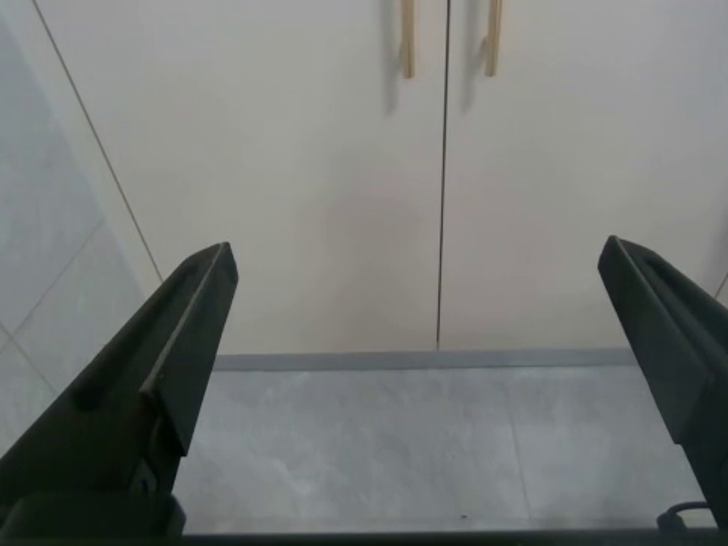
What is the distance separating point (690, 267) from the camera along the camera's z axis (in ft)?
2.126

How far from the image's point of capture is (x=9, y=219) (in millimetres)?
499

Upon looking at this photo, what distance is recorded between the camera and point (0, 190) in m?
0.490

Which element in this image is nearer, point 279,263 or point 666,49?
point 666,49

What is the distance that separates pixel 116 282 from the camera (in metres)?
0.667

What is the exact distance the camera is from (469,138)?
550 mm

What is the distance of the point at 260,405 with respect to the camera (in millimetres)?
867

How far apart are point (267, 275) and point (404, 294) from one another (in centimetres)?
19.8

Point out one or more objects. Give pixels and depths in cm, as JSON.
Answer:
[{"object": "cabinet doors", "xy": [454, 167], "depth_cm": 57.5}]

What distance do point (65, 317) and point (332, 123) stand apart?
1.249ft

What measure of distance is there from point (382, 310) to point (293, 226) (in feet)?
0.628

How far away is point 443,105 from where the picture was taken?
20.70 inches

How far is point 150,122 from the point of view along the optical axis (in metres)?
0.563

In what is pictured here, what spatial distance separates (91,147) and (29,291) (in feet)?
0.601

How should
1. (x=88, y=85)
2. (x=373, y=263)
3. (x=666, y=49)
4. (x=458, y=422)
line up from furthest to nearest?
1. (x=458, y=422)
2. (x=373, y=263)
3. (x=88, y=85)
4. (x=666, y=49)

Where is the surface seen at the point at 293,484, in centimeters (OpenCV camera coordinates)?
(-11.0, 32.8, 75.6)

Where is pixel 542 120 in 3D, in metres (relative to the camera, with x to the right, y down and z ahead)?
(0.195, -0.167, 0.529)
